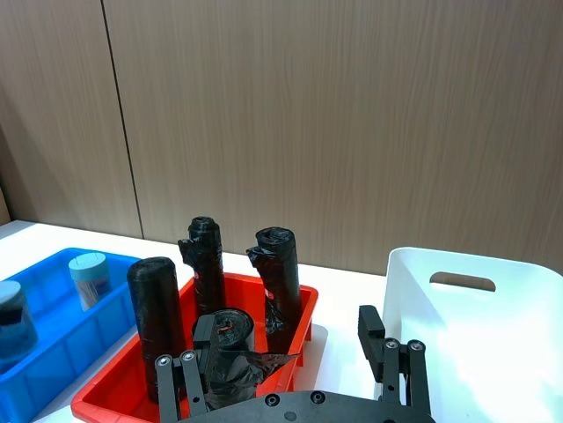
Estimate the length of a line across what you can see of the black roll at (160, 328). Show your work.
Real span ≈ 4.2 cm
Edges: (138, 332), (182, 325)
Span in pixels = sqrt((182 - 138)^2 + (332 - 325)^2) = 45 px
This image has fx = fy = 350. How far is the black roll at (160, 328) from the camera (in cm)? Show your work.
Distance = focal length * real span / span in pixels = 350 * 4.2 / 45 = 32.7 cm
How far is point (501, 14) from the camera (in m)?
0.434
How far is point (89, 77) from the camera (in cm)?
65.3
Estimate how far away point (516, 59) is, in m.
0.446
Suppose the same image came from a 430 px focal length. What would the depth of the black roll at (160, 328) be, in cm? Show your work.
Distance = focal length * real span / span in pixels = 430 * 4.2 / 45 = 40.1 cm
